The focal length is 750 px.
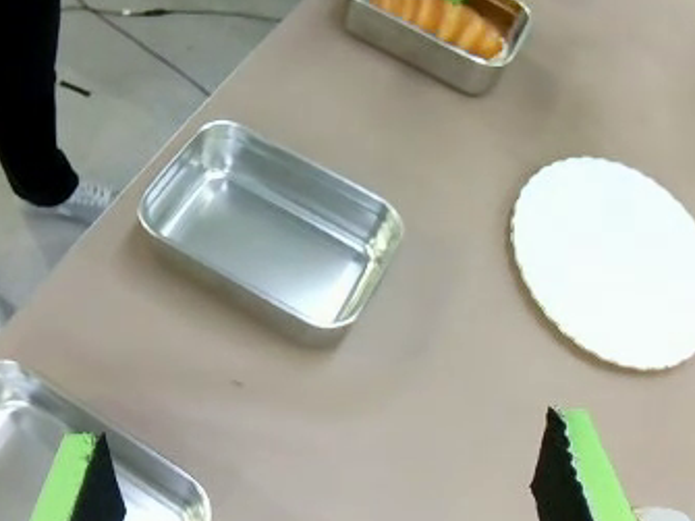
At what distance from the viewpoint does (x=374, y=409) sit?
1.830ft

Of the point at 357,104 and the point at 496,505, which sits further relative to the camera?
the point at 357,104

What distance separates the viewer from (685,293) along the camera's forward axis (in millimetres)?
672

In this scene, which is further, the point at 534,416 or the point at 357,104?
the point at 357,104

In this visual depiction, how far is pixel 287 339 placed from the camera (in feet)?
1.868

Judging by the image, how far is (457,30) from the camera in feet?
2.428

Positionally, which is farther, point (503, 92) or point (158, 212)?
point (503, 92)

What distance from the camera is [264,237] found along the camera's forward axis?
0.605 meters

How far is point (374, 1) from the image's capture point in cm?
75.4

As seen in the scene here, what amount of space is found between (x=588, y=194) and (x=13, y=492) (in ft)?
1.855

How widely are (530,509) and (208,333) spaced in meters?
0.280

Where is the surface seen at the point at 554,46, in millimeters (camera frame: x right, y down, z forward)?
(244, -244, 828)

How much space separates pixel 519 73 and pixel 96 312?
50.9cm

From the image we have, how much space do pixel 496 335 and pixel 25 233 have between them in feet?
4.145

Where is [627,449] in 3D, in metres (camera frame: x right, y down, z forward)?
(0.236, 0.156, 0.588)

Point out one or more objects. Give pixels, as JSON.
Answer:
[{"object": "bread", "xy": [438, 19]}]

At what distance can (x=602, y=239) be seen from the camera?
685mm

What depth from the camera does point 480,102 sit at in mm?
750
